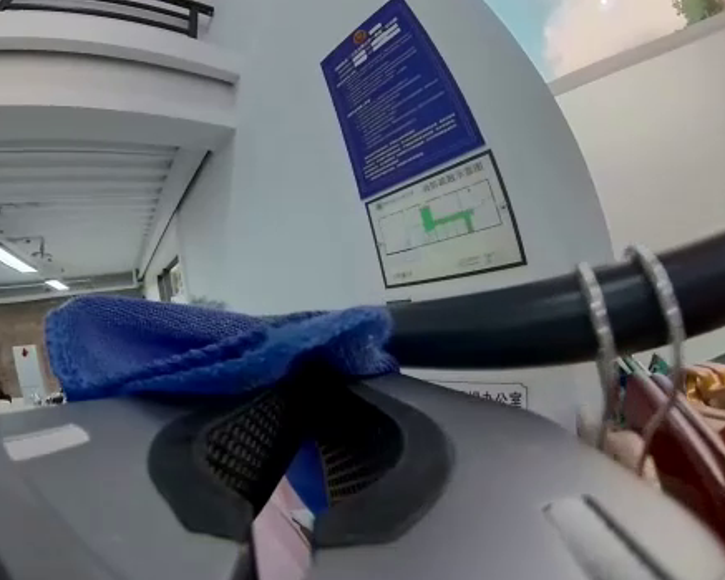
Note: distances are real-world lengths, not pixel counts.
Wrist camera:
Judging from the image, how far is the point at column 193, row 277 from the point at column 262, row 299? The distance of the point at column 193, row 277 from the point at column 262, row 299 is about 1059 mm.
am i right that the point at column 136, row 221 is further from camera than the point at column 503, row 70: yes
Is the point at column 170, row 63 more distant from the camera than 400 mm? yes
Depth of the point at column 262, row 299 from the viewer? From the lens, the point at column 262, row 299 is about 977 mm away.
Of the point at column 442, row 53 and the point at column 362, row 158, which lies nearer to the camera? The nearer to the camera, of the point at column 442, row 53 and the point at column 362, row 158, is the point at column 442, row 53.
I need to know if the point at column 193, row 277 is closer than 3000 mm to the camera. yes
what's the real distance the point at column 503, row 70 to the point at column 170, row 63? The point at column 170, row 63 lies at a distance from the point at column 503, row 70 of about 1285 mm.
